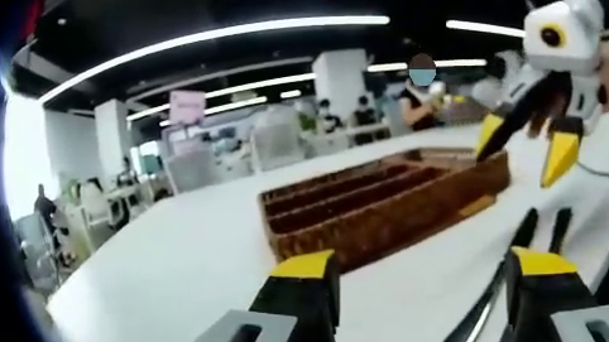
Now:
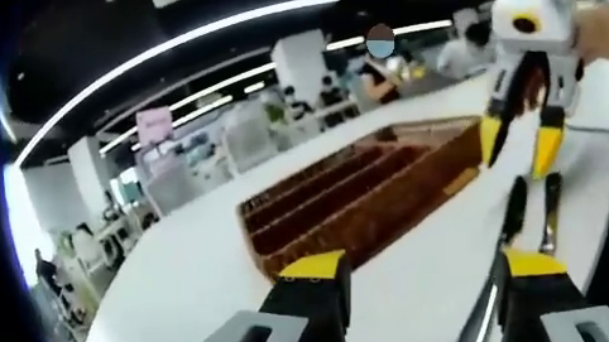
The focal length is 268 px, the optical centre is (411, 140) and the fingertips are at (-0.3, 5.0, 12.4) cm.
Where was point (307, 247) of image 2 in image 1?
[322, 235]
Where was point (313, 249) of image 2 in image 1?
[328, 238]
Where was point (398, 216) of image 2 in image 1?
[411, 227]
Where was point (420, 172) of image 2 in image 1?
[440, 189]
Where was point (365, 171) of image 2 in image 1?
[388, 182]
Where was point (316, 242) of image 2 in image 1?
[331, 233]
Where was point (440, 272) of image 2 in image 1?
[441, 281]
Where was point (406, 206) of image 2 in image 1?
[420, 219]
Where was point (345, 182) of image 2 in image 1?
[368, 188]
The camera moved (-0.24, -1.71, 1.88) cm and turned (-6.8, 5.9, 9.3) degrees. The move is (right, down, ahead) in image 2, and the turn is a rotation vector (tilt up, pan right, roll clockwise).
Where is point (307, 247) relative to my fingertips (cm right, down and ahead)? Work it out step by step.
Match in image 1: (322, 235)
Lens distortion: too large to triangulate
Depth by eye ≈ 20.4 cm
Right of the camera ≈ -8.9 cm
Down from the camera ≈ 9.2 cm
Offset = (right, down, depth) - fingertips = (-8.9, 9.2, 20.4) - (-0.3, 5.0, 12.4) = (-8.6, 4.2, 8.0) cm
Would closing now pinch that exact spot? no
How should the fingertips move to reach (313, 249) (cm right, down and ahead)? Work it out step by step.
Match in image 1: (328, 238)
Lens distortion: significant, but it mostly cancels in the depth
Without the rotation = (328, 238) rotated by (6.8, -5.9, -9.3) degrees = (315, 220)
Disparity in y = 220 - 249 = -29 px
Pixels from centre = 220 - 140 = 80 px
Depth = (focal length · move down - pixels from centre · move ahead) / disparity = (268 · (-1.71) - 80 · 1.88) / (-29) = (-458.28 - 150.4) / (-29) = -608.68 / (-29) = 21.0 cm
Right of the camera ≈ -8.5 cm
Down from the camera ≈ 9.5 cm
Offset = (right, down, depth) - fingertips = (-8.5, 9.5, 21.0) - (-0.3, 5.0, 12.4) = (-8.2, 4.5, 8.6) cm
Would closing now pinch that exact spot? no
